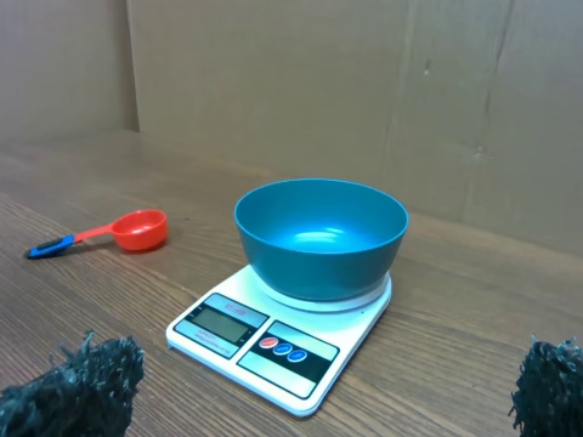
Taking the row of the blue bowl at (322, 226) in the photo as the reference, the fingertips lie below it.
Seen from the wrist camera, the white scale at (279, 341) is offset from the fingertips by 1.9 in to the left.
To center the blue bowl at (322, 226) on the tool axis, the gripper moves 0.6 in to the left and 5.1 in down.
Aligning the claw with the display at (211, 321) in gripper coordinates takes 4.4 in to the left and 6.3 in down.
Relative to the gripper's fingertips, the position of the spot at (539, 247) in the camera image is higher.
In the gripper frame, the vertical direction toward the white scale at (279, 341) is down.
